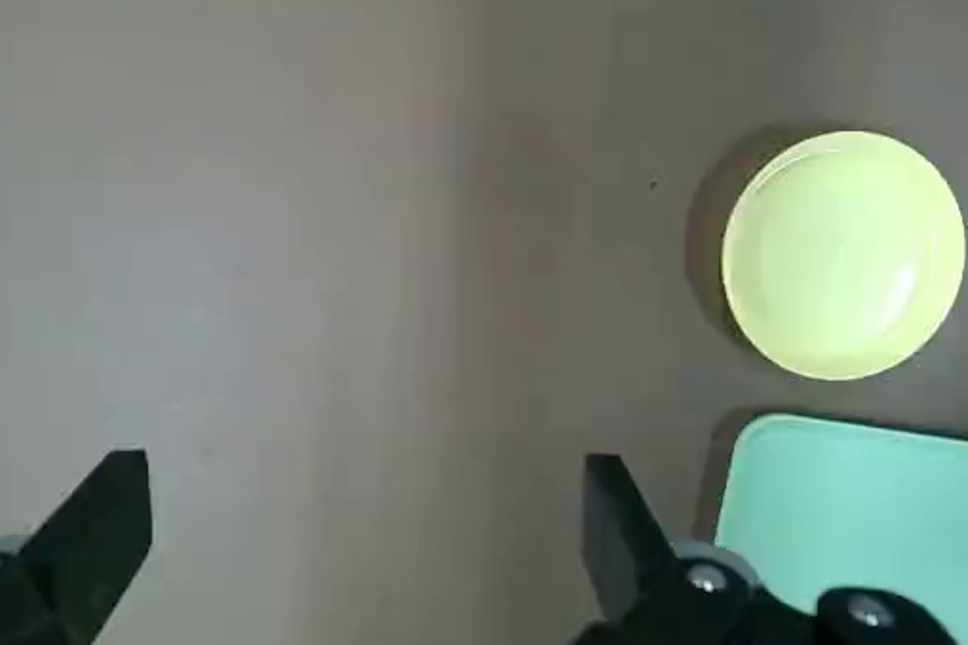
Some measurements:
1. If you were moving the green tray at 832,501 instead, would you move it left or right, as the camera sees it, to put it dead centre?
Left
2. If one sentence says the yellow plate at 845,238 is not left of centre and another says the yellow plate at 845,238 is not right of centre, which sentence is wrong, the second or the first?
The second
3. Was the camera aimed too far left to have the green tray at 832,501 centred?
Yes
